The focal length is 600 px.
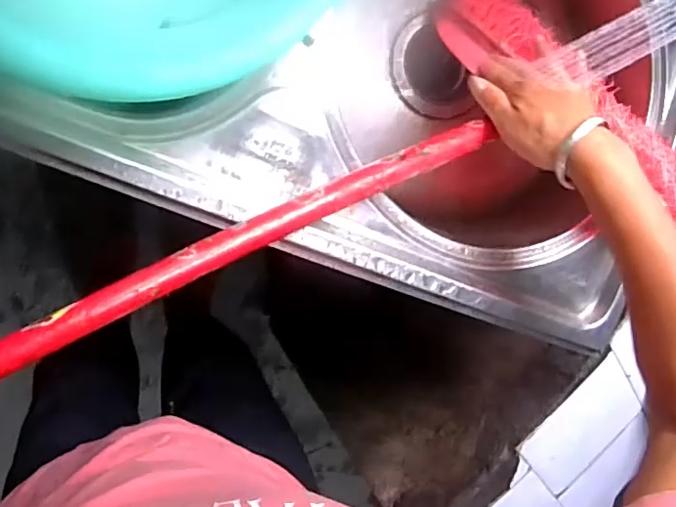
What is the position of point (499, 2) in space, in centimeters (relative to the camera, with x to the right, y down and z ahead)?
(15.9, -24.6, 54.1)

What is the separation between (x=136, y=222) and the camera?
113.9 cm

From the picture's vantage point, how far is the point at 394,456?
697 mm

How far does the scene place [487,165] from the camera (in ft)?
2.005

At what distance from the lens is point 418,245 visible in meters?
0.451

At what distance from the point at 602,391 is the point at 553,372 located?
0.206 ft

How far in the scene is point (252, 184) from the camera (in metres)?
0.404

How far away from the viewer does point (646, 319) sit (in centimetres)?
34.3

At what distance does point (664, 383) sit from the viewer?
327 mm

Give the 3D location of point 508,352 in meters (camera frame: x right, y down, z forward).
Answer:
(0.203, 0.119, 0.691)

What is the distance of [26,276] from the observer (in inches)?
43.95

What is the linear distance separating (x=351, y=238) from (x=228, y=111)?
0.403 feet

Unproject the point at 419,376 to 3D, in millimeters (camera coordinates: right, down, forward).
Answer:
(107, 161, 770)

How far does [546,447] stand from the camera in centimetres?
60.4

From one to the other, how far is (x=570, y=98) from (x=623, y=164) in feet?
0.276
